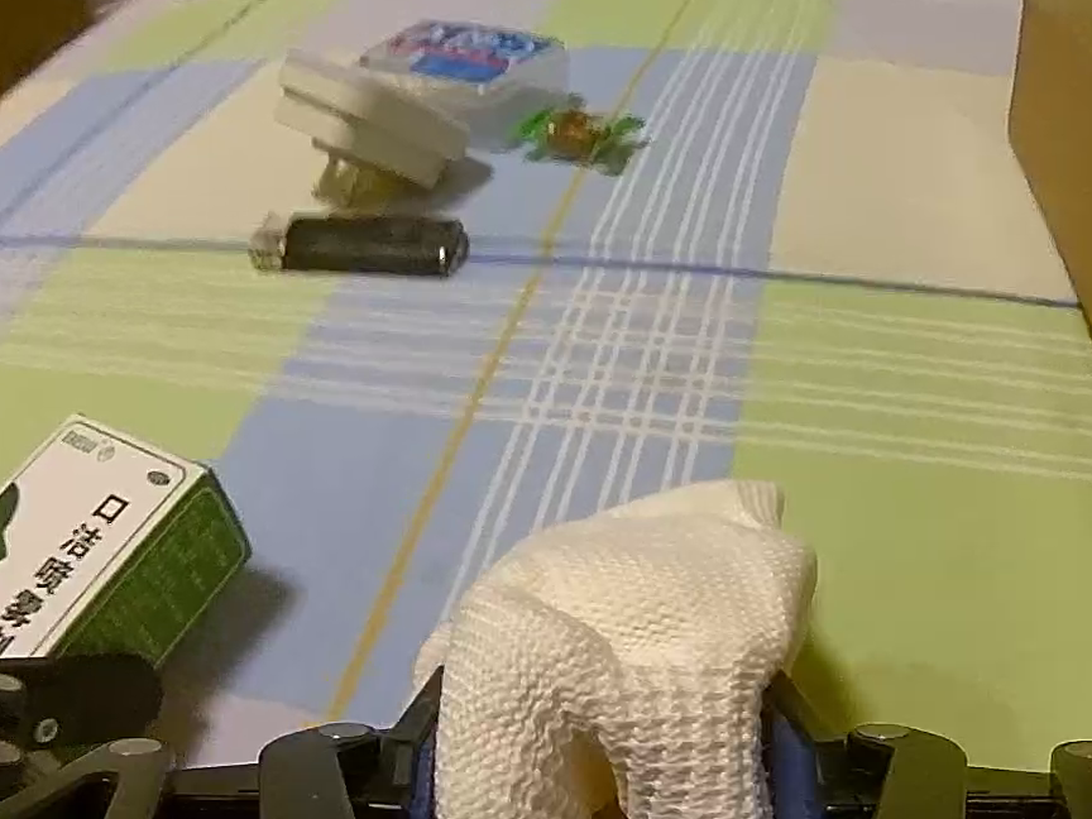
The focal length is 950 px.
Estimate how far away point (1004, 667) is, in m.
0.19
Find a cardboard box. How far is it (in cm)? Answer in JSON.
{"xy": [109, 545], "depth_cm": 18.3}
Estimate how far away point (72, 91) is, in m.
0.48
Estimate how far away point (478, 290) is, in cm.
30.2
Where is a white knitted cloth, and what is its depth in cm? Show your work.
Location: (608, 664)
Endpoints: (440, 715), (758, 715)
Size in the image = 758 - 440 = 318 px
Real size ≈ 3.8 cm
Distance from the camera = focal length * real size / size in the image = 950 * 3.8 / 318 = 11.4 cm
